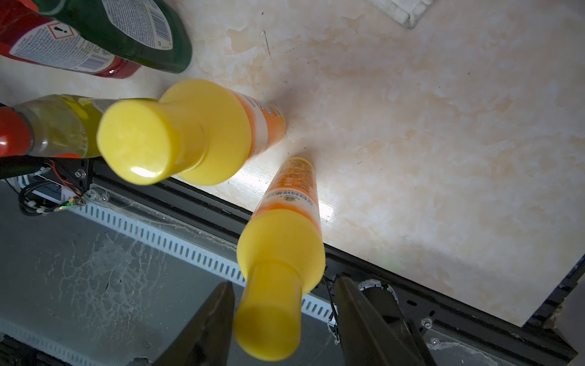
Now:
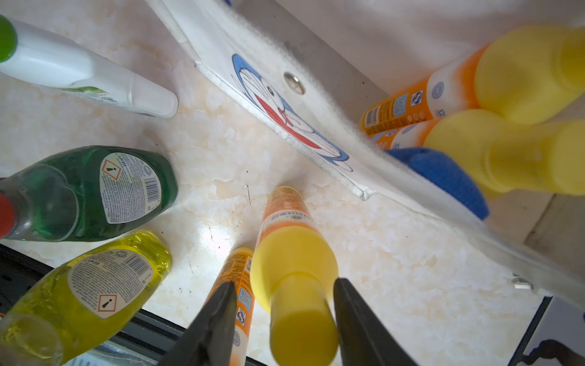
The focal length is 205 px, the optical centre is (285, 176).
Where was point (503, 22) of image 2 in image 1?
out of view
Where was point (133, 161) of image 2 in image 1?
out of view
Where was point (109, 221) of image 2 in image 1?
[111, 20]
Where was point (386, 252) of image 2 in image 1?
[439, 98]
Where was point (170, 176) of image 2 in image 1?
[180, 27]
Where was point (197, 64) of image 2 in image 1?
out of view
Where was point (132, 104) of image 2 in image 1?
out of view
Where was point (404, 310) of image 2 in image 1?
[460, 170]
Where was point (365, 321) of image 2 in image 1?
on the gripper
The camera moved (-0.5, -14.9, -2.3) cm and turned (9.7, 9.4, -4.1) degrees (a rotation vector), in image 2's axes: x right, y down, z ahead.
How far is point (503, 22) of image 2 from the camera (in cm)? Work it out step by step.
Match in image 1: out of view, so can't triangulate
Depth ≈ 13.5 cm
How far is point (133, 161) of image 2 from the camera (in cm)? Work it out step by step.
Match in image 1: out of view, so can't triangulate
Depth ≈ 24.1 cm
